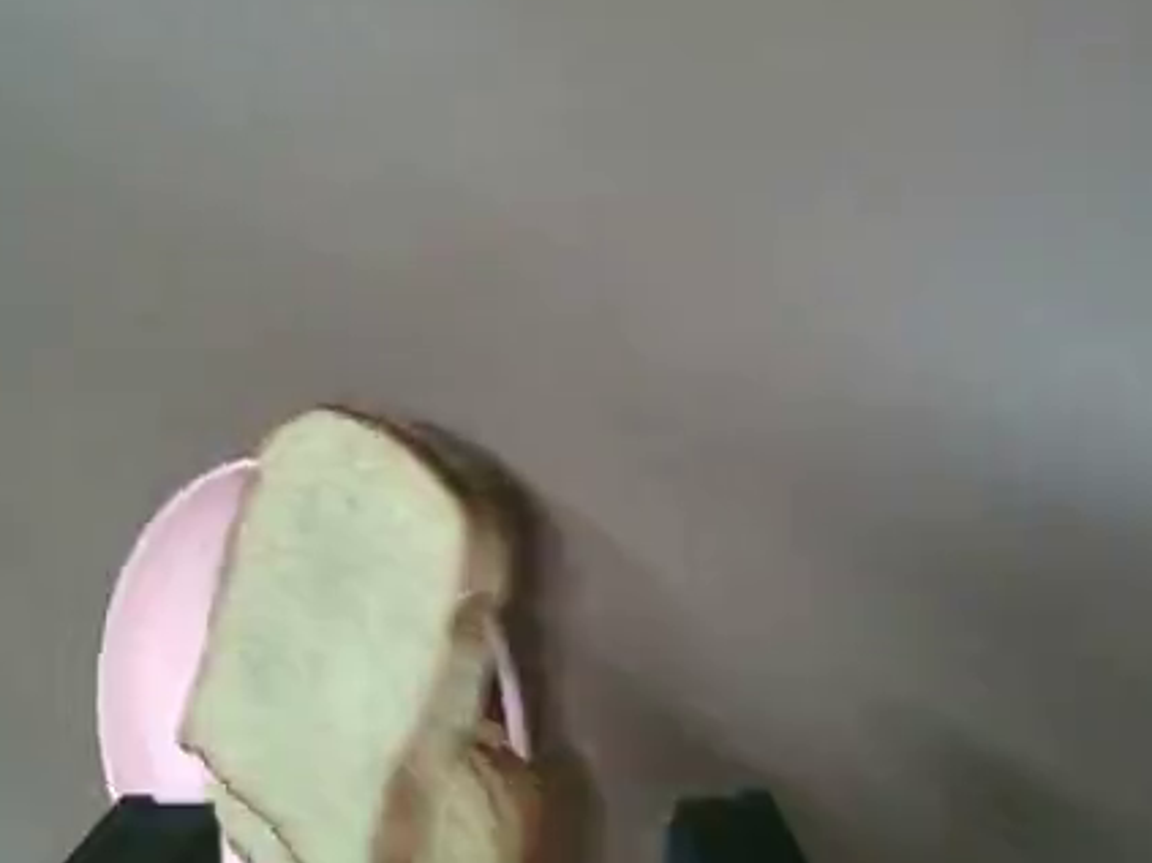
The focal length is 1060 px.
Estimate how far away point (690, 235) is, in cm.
32.3
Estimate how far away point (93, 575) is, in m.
0.468
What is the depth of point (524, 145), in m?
0.353
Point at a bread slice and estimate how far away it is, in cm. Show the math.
Pixel: (366, 573)
Edges: (295, 856), (405, 435)
Span in pixels = sqrt((405 - 295)^2 + (856 - 435)^2) = 435 px
Actual span ≈ 14.2 cm
Depth = focal length * actual span / span in pixels = 1060 * 14.2 / 435 = 34.6 cm
